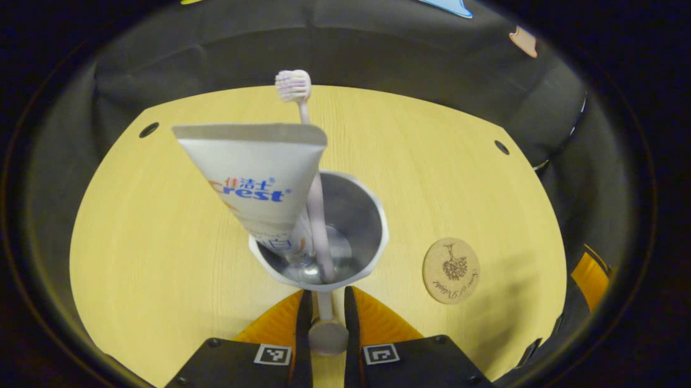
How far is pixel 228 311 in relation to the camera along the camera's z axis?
14.8 centimetres

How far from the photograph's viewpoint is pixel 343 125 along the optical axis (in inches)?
13.90

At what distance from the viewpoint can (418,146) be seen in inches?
14.06

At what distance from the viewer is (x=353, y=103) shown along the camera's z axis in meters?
0.408

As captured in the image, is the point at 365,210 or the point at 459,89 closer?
the point at 365,210

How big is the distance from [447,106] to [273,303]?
0.654 metres

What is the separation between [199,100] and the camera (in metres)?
0.345

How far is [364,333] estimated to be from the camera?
80mm

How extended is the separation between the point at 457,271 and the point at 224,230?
0.307m

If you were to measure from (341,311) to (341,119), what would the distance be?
35.4 centimetres

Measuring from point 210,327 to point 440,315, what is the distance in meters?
0.270

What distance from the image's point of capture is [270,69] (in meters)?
0.391

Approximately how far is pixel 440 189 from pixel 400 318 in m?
0.258

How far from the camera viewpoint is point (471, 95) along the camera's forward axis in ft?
1.415

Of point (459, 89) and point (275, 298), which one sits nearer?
point (275, 298)

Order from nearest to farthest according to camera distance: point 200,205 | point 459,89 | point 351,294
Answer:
1. point 351,294
2. point 200,205
3. point 459,89

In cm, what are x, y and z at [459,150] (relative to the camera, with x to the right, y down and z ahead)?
(25.2, -11.4, 38.5)

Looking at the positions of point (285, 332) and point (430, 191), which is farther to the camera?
point (430, 191)

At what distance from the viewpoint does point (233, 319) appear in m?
0.144

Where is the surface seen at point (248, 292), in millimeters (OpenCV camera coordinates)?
(-99, 115, 167)

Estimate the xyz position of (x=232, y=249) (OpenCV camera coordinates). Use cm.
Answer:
(-12.5, 6.8, 19.0)

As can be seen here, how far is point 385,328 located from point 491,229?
0.305 metres

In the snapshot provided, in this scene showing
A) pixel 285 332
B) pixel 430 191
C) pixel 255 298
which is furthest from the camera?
pixel 430 191
